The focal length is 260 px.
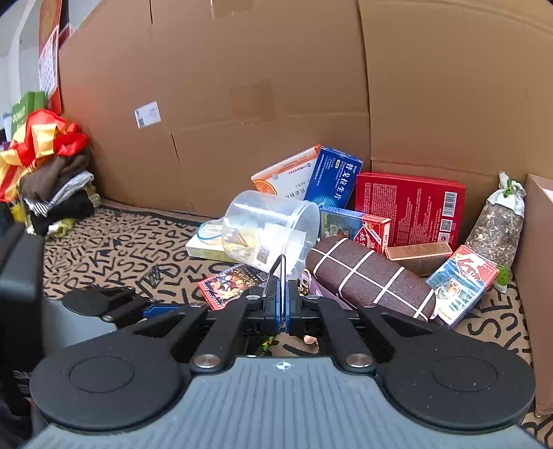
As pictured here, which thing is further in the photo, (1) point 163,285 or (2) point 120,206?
(2) point 120,206

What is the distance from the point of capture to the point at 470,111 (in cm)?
22.7

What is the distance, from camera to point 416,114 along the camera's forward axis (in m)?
0.264

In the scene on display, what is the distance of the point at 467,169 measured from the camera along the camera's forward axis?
0.265m

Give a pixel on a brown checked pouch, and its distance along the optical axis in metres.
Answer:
(370, 276), 0.242 metres

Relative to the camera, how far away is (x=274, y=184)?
0.375 metres

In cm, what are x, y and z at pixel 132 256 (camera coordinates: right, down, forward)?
(-26.8, 5.6, 39.7)

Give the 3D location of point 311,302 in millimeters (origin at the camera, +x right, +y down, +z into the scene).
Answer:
(11, 32, 104)

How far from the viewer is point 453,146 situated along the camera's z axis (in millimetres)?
261

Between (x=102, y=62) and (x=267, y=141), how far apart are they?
1.523 ft

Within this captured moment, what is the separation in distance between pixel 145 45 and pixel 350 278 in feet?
1.673

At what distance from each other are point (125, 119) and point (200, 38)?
0.882 ft

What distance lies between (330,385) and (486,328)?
260mm

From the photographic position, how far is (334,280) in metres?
0.260

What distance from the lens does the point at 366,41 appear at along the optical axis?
24.1cm

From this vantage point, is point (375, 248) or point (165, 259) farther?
point (165, 259)

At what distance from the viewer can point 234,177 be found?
419 mm

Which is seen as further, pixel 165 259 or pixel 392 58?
pixel 165 259
